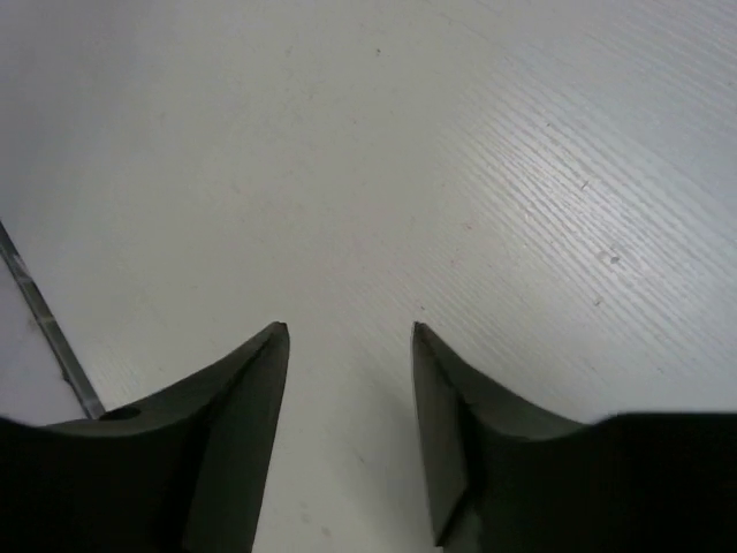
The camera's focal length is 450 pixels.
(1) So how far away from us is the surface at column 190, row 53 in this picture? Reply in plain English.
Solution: The camera is 352 millimetres from the surface at column 190, row 53.
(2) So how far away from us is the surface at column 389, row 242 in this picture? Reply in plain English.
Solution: The camera is 271 millimetres from the surface at column 389, row 242.
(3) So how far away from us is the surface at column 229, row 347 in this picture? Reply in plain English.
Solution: The camera is 315 millimetres from the surface at column 229, row 347.
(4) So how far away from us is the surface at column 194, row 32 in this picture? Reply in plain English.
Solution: The camera is 352 millimetres from the surface at column 194, row 32.
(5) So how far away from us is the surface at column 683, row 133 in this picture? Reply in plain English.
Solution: The camera is 212 millimetres from the surface at column 683, row 133.
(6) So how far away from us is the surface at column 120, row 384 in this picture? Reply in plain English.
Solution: The camera is 358 millimetres from the surface at column 120, row 384.
